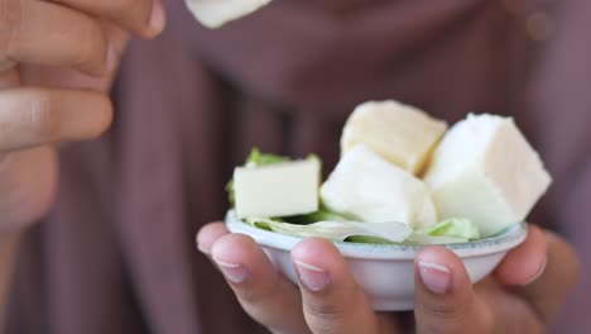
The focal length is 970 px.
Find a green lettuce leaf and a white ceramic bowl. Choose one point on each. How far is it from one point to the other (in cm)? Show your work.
Green lettuce leaf: pixel (335, 229), depth ≈ 30.2 cm
White ceramic bowl: pixel (385, 259), depth ≈ 29.6 cm
Difference in the image plane ≈ 1.8 cm
Depth difference = 30.2 - 29.6 = 0.6 cm
Distance = √(difference in the image plane² + depth difference²) = √(1.8² + 0.6²) = 1.9 cm
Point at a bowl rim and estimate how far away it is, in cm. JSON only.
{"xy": [384, 251], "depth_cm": 29.5}
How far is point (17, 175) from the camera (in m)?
0.390
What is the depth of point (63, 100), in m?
0.347
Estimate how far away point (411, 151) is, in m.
0.356
